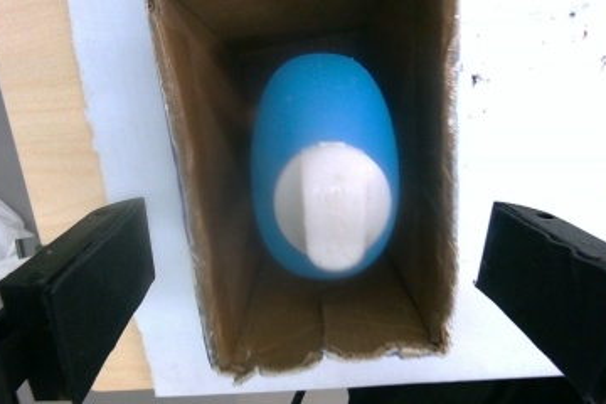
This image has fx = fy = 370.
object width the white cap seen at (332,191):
4.0 centimetres
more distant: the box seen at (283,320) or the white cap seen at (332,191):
The box
